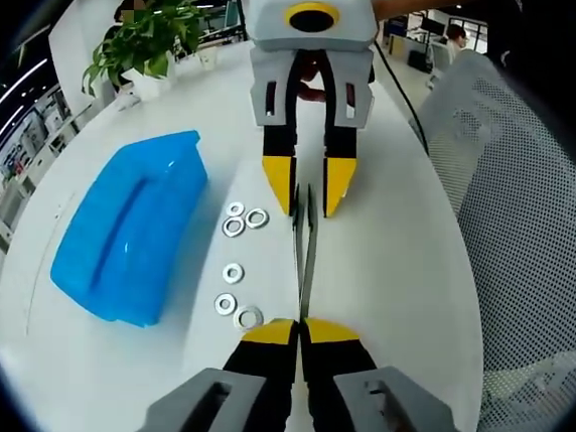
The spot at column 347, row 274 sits 5.4 in from the camera.
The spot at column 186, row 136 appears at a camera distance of 6.7 in.
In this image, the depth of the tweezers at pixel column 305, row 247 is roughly 6.0 in.
